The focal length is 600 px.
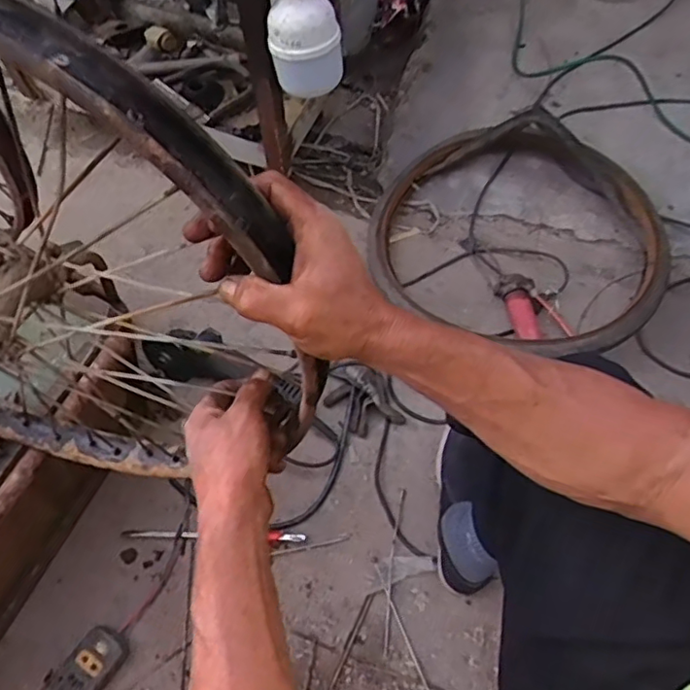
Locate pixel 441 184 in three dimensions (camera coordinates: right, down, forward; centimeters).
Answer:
(21.2, -35.2, 131.0)

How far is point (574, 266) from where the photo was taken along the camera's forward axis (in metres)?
1.27

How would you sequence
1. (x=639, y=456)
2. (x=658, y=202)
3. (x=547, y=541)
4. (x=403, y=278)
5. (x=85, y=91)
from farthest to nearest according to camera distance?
1. (x=658, y=202)
2. (x=403, y=278)
3. (x=547, y=541)
4. (x=639, y=456)
5. (x=85, y=91)

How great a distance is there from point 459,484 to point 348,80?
3.503 ft

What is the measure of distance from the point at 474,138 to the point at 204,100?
592 mm

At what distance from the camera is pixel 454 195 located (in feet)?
4.32

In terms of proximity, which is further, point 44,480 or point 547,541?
point 44,480

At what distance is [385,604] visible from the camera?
0.89 m

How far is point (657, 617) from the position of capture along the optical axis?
0.44 m

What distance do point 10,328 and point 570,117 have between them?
1.35 m

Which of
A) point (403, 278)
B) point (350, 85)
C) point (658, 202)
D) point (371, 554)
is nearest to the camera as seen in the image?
point (371, 554)

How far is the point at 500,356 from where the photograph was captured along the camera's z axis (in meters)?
0.41

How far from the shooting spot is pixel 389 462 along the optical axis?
1.01 metres

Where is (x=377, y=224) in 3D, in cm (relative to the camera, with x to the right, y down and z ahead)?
(6.8, -25.4, 125.6)

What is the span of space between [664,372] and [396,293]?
0.54 m

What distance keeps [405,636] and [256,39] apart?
0.95 metres

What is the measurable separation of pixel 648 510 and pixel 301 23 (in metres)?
0.82

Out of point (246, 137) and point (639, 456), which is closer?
point (639, 456)

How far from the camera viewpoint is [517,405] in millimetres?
410

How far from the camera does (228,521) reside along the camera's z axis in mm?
406

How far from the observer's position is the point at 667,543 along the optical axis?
17.33 inches

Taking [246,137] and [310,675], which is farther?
[246,137]

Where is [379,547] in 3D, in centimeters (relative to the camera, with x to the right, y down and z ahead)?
(5.3, 31.4, 92.6)
